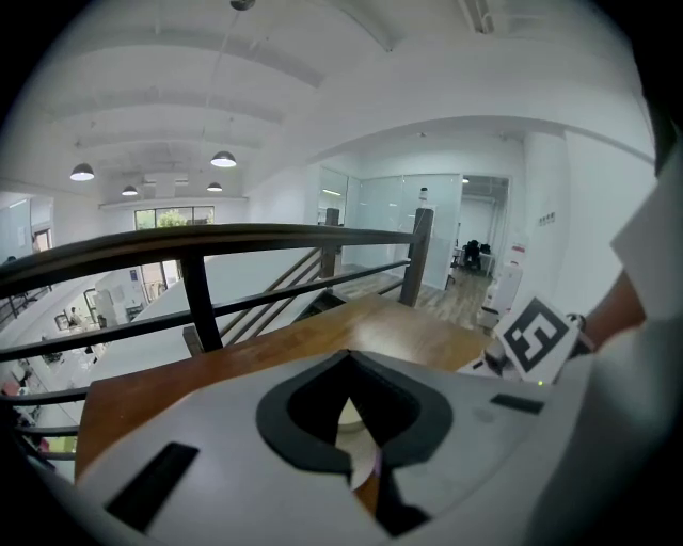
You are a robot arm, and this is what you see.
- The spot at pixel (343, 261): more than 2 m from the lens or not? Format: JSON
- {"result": true}
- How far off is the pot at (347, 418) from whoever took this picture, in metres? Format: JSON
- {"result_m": 0.21}
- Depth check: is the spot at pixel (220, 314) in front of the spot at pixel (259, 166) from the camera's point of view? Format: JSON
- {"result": true}
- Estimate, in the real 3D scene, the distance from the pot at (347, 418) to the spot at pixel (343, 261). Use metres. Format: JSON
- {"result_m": 4.13}
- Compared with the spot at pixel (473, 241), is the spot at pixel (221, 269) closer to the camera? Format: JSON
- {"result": true}
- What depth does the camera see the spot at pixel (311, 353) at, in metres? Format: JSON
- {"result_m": 0.36}
